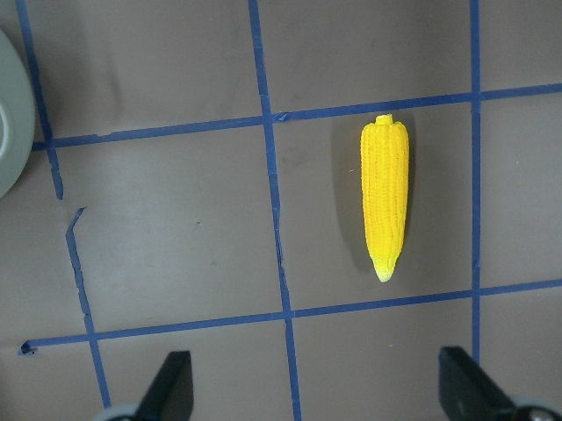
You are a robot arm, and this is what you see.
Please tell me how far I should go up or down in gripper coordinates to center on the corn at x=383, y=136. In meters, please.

up 0.108 m

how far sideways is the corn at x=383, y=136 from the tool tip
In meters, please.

right 0.089 m

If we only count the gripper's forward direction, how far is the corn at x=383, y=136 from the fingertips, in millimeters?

275 mm

